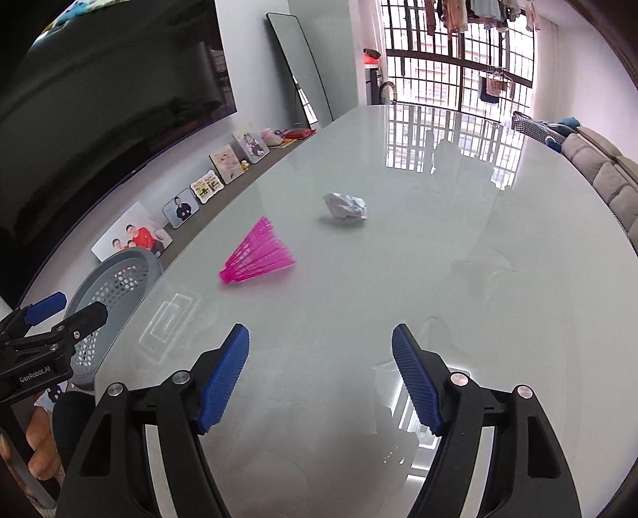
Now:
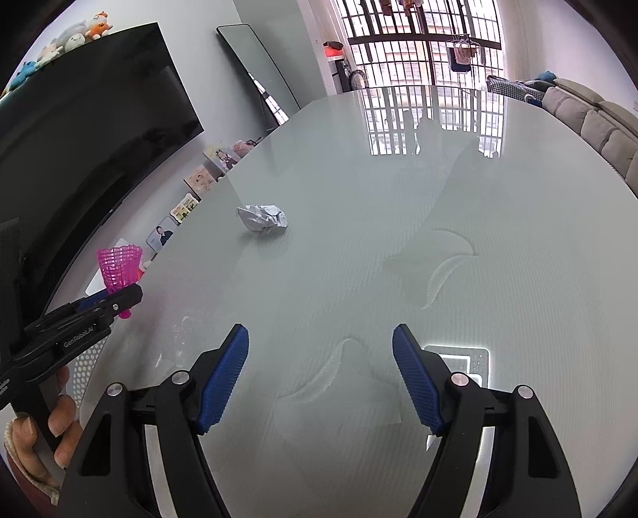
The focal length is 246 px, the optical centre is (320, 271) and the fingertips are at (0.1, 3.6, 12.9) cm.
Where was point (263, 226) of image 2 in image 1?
[349, 215]
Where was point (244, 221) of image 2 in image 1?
[331, 207]
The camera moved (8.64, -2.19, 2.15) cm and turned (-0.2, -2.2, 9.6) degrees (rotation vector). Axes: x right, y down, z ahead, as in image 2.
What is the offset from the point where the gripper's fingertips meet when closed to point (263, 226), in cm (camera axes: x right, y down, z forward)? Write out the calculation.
Match in image 1: (349, 215)
Lens distortion: small
Corrected for the turn = (349, 215) rotated by (0.2, 2.2, -9.6) degrees = (349, 209)
Shift in x = 349 - 263 = 86 px
Pixels from centre = 349 - 320 = 29 px
Depth = (focal length × move right - pixels from centre × move ahead) / shift = (246 × 8.64 - 29 × 2.15) / 86 = (2125.44 - 62.35) / 86 = 2063.09 / 86 = 24.0 cm
Right of the camera ≈ -5.7 cm
Down from the camera ≈ -4.6 cm
From the fingertips = (right, down, depth) - fingertips = (-5.7, -4.6, 24.0) - (0.1, 3.6, 12.9) = (-5.8, -8.2, 11.1) cm
Is that point where the fingertips would close? no
